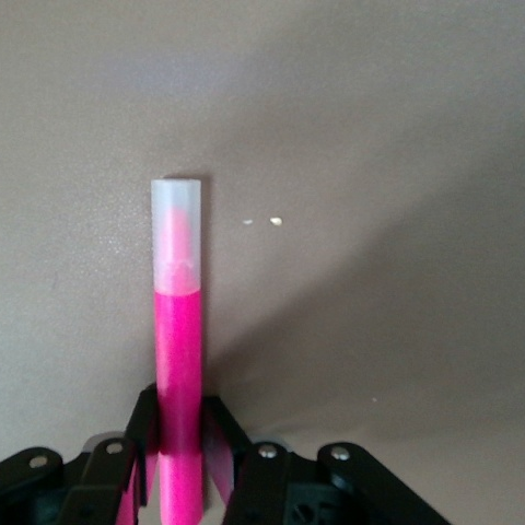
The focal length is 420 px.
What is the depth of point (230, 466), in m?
0.112
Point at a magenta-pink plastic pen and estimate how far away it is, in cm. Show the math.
Pixel: (177, 361)
Opposite edges: (155, 352), (202, 351)
Span in the image = √((202 − 155)² + (352 − 351)²) = 47 px
Real span ≈ 1.6 cm
Depth = focal length × real span / span in the image = 420 × 1.6 / 47 = 14.3 cm
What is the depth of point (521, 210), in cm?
12.3
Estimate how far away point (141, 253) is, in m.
0.145
